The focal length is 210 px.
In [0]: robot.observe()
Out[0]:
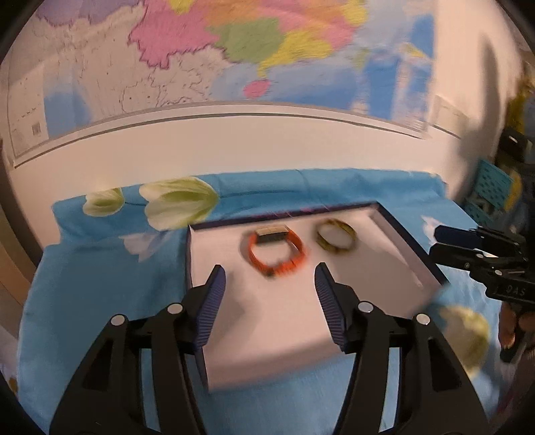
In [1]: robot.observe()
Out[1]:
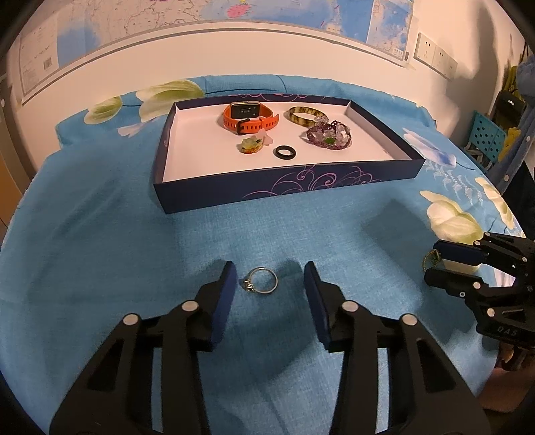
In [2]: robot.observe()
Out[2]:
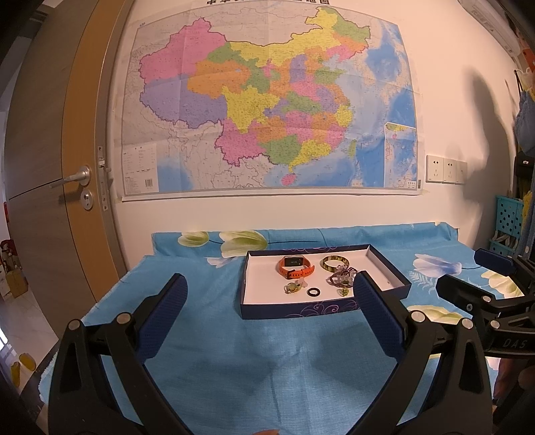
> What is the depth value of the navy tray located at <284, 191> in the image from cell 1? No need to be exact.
I'd estimate 17 centimetres.
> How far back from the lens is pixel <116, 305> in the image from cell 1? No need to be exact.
I'd estimate 10 centimetres.
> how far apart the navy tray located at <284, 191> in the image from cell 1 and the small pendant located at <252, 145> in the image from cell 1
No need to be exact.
That's roughly 7 centimetres.
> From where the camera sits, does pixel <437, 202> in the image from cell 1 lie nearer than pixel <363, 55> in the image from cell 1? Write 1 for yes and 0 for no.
1
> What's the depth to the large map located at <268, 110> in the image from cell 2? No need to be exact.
It's about 46 centimetres away.
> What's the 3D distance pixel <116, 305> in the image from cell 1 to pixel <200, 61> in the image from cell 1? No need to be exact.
That's roughly 37 centimetres.
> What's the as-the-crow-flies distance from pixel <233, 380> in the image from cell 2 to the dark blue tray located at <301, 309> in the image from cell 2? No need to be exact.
15 centimetres or so.
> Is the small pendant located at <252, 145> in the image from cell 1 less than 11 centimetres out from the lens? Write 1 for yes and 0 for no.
0
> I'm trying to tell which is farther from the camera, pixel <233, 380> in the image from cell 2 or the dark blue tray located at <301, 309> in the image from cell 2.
The more distant is the dark blue tray located at <301, 309> in the image from cell 2.
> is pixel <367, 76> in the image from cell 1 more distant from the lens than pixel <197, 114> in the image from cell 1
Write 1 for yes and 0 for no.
1
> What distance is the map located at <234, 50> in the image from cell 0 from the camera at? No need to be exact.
Estimated at 20 centimetres.
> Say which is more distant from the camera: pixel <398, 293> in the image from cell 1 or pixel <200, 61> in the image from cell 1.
It would be pixel <200, 61> in the image from cell 1.
